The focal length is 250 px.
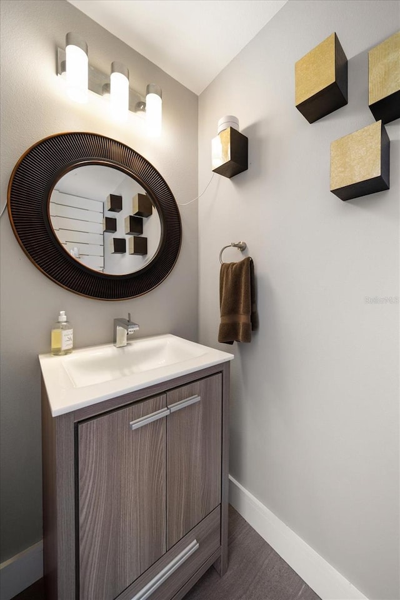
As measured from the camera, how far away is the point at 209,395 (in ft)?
3.28

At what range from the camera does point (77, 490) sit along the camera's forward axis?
2.24 feet

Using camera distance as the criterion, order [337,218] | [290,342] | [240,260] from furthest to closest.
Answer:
[240,260] > [290,342] > [337,218]

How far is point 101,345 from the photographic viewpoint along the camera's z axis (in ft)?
4.05

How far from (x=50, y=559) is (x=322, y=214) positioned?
61.9 inches

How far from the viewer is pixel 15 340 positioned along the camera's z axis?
1.01 meters

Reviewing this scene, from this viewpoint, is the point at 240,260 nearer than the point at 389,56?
No

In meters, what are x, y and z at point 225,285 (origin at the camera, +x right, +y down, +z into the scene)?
(0.13, -0.08, 1.28)

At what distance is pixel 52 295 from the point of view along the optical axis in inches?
43.1

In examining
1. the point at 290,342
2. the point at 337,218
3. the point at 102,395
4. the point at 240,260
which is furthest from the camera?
the point at 240,260

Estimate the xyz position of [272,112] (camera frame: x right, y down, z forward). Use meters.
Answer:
(0.34, -0.88, 1.16)

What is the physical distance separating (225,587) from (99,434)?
975 mm

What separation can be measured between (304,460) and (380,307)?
2.38 feet

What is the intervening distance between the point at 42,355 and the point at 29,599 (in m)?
0.97

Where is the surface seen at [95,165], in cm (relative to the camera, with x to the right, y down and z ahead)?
(-50, -64, 118)

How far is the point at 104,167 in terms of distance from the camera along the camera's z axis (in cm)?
121

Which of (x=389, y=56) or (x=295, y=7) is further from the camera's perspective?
(x=295, y=7)

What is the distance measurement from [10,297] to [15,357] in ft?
0.81

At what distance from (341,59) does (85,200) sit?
1136 millimetres

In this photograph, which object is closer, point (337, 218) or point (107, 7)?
point (337, 218)

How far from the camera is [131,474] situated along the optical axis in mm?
780

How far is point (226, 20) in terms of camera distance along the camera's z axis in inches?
46.4

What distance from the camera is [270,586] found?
104 cm
